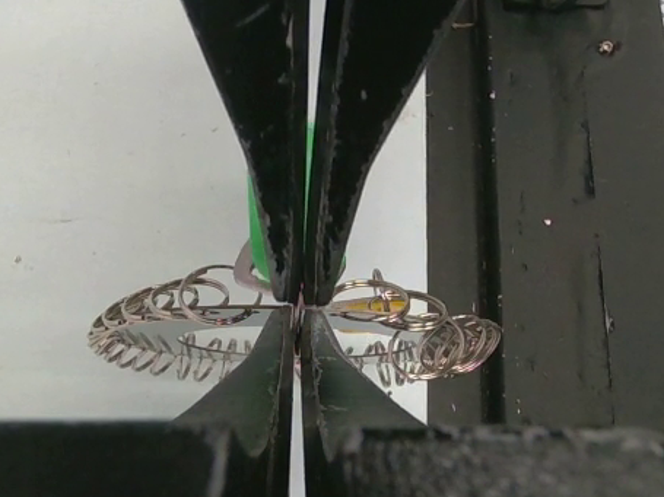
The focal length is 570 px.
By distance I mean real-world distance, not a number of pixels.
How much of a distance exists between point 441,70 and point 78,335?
290 millimetres

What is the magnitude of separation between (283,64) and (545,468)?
62mm

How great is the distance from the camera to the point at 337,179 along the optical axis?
0.10m

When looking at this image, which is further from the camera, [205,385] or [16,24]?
[16,24]

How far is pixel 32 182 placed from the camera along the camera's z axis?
352 millimetres

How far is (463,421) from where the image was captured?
0.33 metres

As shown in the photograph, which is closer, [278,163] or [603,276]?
[278,163]

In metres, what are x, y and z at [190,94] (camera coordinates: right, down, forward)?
(-0.094, -0.102, 0.374)

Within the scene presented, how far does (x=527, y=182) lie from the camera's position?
1.189ft

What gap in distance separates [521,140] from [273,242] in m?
0.30

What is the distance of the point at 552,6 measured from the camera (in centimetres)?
39.4

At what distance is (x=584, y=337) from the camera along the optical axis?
33.6 cm

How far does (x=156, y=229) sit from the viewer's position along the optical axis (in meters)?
0.35

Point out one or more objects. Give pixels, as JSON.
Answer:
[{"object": "keyring", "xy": [161, 331]}]

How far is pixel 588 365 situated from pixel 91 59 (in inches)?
14.55

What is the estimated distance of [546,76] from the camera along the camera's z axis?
384 millimetres

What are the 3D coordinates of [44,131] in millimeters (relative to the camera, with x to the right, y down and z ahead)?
(-187, -76, 362)

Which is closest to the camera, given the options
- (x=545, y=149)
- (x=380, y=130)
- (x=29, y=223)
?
(x=380, y=130)
